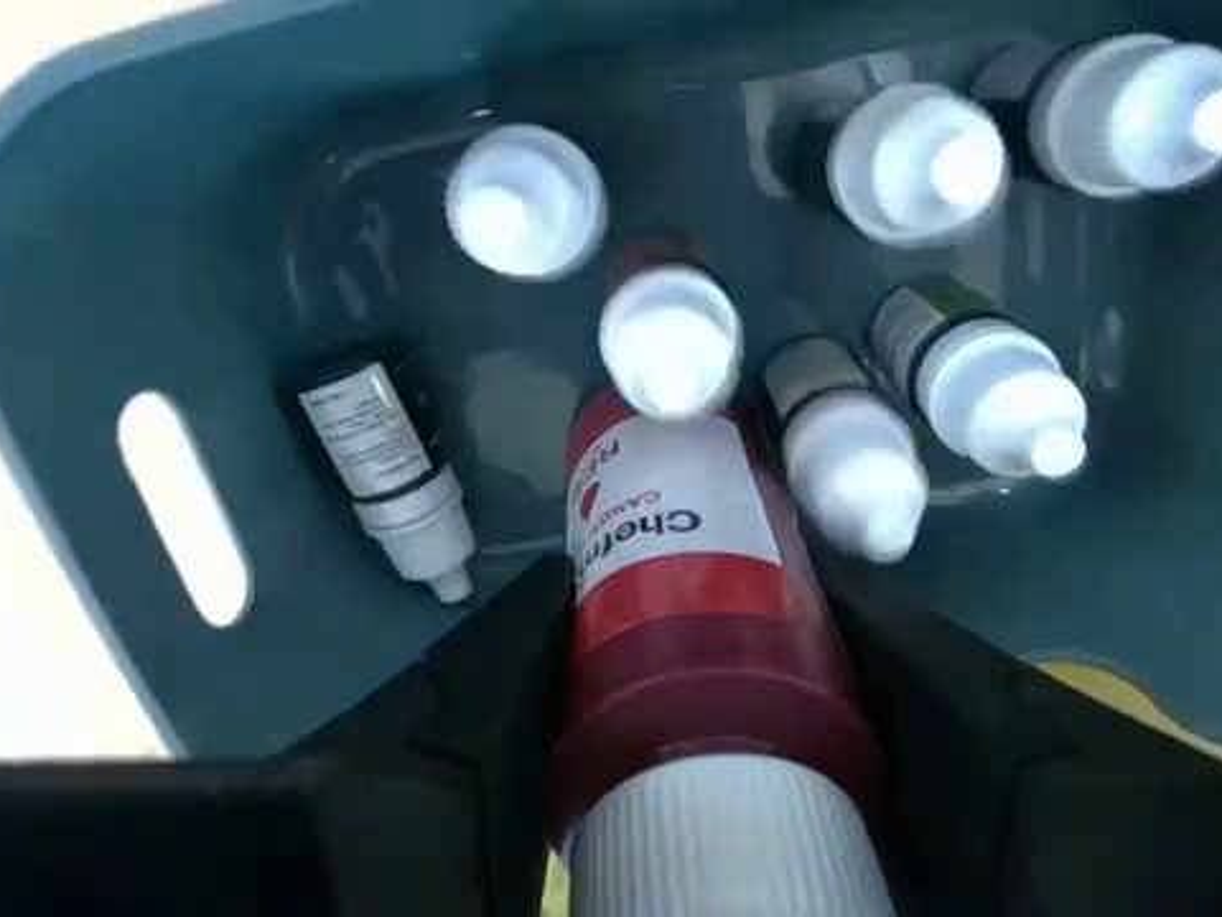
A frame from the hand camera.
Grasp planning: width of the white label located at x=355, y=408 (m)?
0.013 metres

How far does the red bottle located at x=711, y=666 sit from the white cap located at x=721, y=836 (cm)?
1.5 centimetres

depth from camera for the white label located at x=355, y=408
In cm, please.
12.8 centimetres

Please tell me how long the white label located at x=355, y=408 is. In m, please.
0.019 metres

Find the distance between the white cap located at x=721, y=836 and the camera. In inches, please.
2.5 inches

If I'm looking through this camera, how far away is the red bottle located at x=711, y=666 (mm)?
75 millimetres

